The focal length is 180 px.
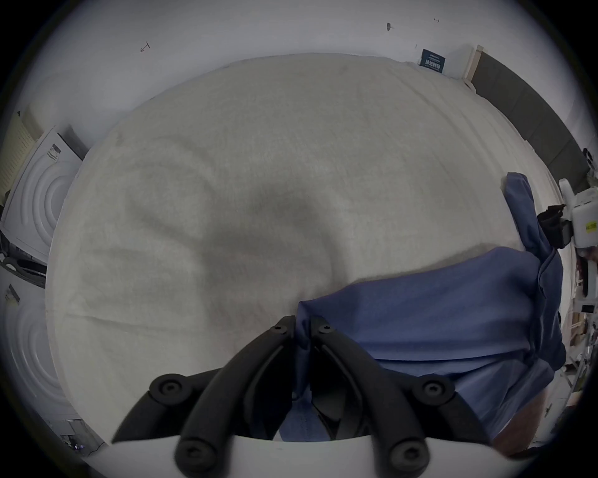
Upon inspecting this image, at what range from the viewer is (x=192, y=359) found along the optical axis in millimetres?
105

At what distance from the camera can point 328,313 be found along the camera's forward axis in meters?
0.115

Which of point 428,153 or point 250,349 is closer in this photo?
point 250,349

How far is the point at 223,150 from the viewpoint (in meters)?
0.177

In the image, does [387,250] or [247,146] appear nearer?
[387,250]

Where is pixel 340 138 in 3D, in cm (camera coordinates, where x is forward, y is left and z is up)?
(17.7, -4.6, 11.5)

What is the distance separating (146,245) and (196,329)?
10.4cm

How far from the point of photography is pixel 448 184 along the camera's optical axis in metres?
0.153

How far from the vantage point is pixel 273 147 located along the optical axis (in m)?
0.173

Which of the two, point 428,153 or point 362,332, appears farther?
point 428,153

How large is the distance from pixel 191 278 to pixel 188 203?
0.244ft

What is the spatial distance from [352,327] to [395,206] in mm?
109

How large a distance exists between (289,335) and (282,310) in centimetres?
3.5

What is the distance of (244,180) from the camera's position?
158mm

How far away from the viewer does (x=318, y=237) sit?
0.136 m

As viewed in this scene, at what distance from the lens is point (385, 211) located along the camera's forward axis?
0.142 meters

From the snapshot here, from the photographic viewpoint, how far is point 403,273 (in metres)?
0.123

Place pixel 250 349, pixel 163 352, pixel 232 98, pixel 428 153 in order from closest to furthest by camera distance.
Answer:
1. pixel 250 349
2. pixel 163 352
3. pixel 428 153
4. pixel 232 98

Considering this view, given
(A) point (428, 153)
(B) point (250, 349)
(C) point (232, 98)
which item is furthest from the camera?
(C) point (232, 98)

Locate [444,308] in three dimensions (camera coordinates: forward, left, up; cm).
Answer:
(10.7, -11.9, -5.6)

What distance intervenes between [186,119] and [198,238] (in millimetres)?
255

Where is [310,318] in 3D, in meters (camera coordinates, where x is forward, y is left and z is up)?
(0.105, -0.007, -0.050)

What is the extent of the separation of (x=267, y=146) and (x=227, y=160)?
46 mm
